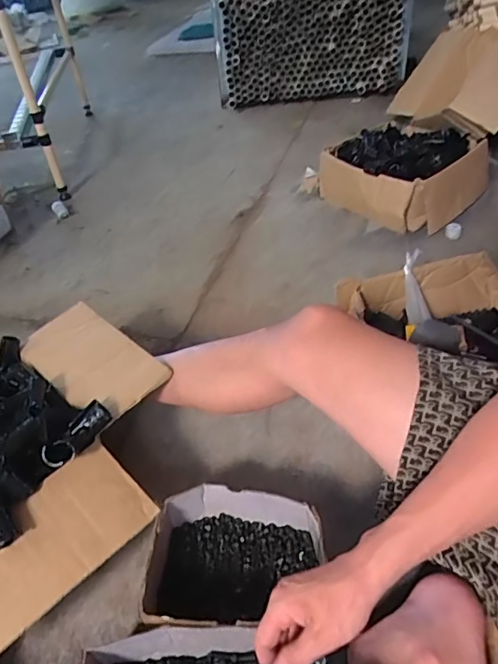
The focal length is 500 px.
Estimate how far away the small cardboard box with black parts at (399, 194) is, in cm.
132.8
